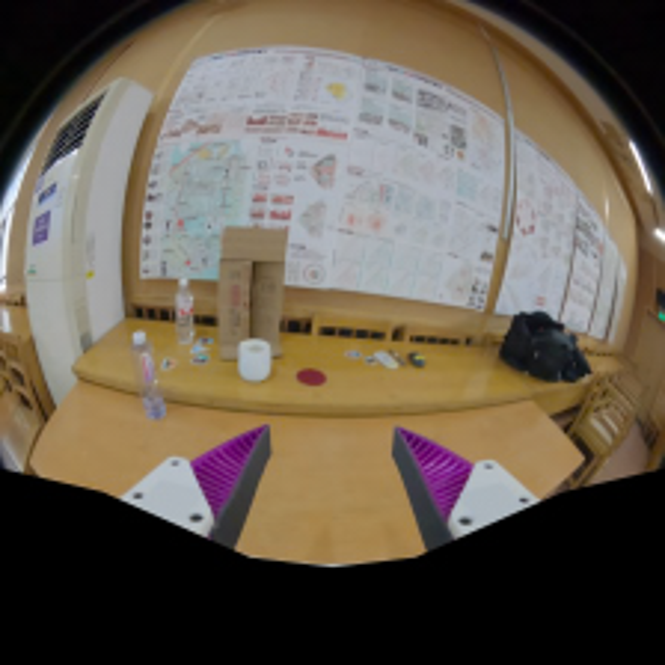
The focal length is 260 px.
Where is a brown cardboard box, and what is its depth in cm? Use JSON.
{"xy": [265, 250], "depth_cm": 78.5}
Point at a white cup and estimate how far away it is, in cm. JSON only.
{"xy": [253, 357], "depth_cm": 66.4}
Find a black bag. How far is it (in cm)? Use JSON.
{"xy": [535, 345], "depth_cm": 92.2}
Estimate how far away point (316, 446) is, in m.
0.58
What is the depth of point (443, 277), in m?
1.10
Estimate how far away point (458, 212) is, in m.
0.99
